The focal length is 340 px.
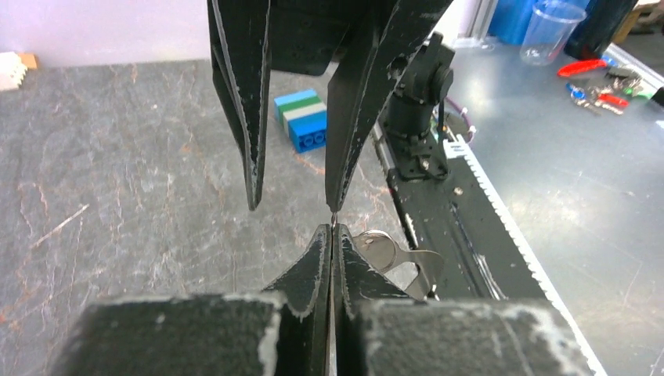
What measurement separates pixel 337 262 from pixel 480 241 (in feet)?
1.075

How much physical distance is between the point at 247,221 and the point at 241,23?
303 millimetres

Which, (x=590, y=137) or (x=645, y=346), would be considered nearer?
(x=645, y=346)

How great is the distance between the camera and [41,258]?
0.356 meters

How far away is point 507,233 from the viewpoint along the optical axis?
1.285 ft

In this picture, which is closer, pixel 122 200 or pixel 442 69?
pixel 442 69

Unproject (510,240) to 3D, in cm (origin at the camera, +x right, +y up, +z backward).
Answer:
(19.8, -5.8, -38.6)

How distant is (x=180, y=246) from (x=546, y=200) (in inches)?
17.54

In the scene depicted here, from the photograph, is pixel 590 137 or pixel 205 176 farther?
pixel 590 137

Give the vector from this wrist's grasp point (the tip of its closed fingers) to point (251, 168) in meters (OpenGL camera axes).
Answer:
(-0.036, 0.028, -0.001)

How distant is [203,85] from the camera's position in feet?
1.904

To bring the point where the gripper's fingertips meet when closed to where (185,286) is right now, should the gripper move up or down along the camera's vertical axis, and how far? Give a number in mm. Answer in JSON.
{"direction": "down", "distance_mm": 80}

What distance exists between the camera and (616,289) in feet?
1.148

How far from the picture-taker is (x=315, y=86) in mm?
586

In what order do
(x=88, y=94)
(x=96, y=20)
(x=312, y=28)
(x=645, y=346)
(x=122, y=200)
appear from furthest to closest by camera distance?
1. (x=96, y=20)
2. (x=88, y=94)
3. (x=122, y=200)
4. (x=645, y=346)
5. (x=312, y=28)

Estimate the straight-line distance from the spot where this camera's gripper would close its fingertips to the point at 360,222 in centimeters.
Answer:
25.3

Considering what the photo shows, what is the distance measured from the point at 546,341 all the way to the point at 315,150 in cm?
45.8

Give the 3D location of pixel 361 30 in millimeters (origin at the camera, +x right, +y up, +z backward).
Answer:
(10, 69, -147)

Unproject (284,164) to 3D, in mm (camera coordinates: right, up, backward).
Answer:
(-71, 34, -460)

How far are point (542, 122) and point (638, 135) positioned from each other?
143 millimetres

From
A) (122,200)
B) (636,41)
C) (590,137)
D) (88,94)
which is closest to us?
(122,200)

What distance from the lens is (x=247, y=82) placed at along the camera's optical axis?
5.13 inches

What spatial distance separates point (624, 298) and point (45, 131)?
76.2 cm

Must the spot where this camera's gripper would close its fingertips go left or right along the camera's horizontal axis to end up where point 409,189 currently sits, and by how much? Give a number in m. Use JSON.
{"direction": "right", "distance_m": 0.095}

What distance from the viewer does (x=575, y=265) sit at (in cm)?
36.7

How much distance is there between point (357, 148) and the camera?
0.157m

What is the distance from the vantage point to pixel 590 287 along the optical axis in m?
0.350
